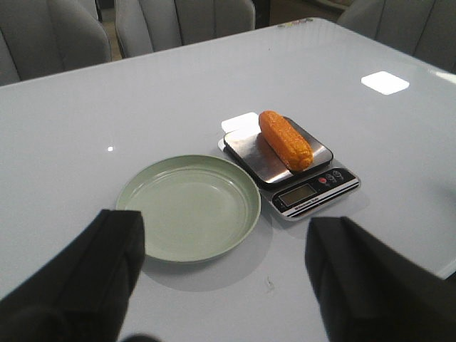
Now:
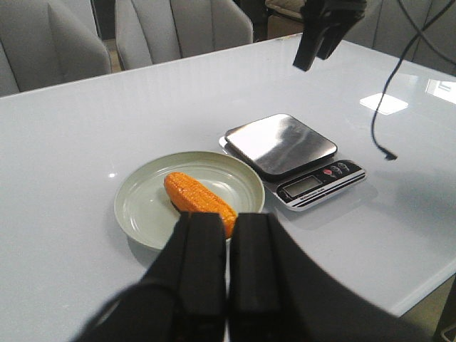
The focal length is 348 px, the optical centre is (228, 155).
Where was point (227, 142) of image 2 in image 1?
[226, 146]
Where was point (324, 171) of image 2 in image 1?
[319, 179]
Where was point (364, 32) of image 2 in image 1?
[368, 20]
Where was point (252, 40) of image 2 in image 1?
[254, 25]
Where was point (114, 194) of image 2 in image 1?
[115, 196]
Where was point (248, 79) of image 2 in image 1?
[248, 72]
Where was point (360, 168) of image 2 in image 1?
[354, 177]
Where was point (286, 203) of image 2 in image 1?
[281, 212]
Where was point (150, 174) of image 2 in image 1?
[150, 177]
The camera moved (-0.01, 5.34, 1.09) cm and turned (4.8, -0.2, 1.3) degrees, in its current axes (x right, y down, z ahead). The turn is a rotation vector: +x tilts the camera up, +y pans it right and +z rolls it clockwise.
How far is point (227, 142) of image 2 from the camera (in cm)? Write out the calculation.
In image 1: (226, 146)
Lens distortion: small
Without the rotation = (226, 146) rotated by (-4.8, 0.2, -1.3) degrees = (227, 175)
Disparity in y = 175 - 142 = 33 px
Pixels from centre = 175 - 155 = 20 px
Depth = (focal length * move down - pixels from centre * move ahead) / disparity = (348 * 5.34 - 20 * 1.09) / 33 = (1858.32 - 21.8) / 33 = 1836.52 / 33 = 55.7 cm
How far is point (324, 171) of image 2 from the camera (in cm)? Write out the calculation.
In image 1: (319, 179)
Lens distortion: small
Without the rotation = (319, 179) rotated by (-4.8, 0.2, -1.3) degrees = (322, 206)
Disparity in y = 206 - 171 = 35 px
Pixels from centre = 206 - 155 = 51 px
Depth = (focal length * move down - pixels from centre * move ahead) / disparity = (348 * 5.34 - 51 * 1.09) / 35 = (1858.32 - 55.59) / 35 = 1802.73 / 35 = 51.5 cm
